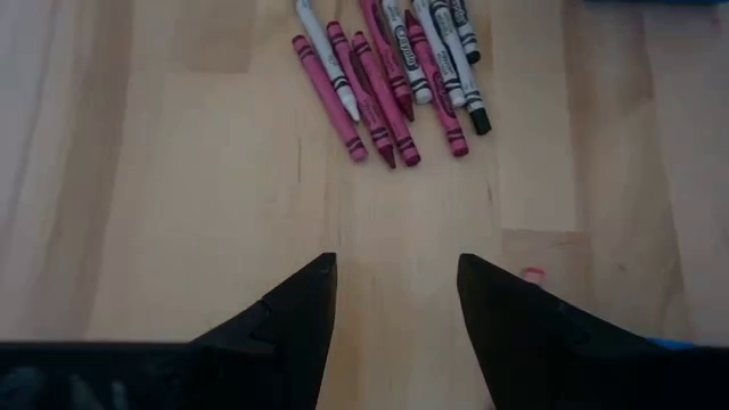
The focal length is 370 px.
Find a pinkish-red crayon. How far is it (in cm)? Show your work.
Pixel: (403, 140)
Opposite edges: (356, 33), (414, 165)
Size in pixels = sqrt((414 - 356)**2 + (165 - 33)**2) = 144 px
Physical size ~ 8.1 cm
Distance from the camera = focal length * physical size / size in pixels = 370 * 8.1 / 144 = 20.8 cm
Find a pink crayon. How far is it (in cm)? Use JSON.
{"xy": [302, 47], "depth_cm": 20.3}
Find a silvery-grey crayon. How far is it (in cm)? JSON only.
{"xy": [482, 129], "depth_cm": 19.7}
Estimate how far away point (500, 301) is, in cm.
8.0
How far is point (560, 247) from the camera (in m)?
0.189
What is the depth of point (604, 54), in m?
0.214
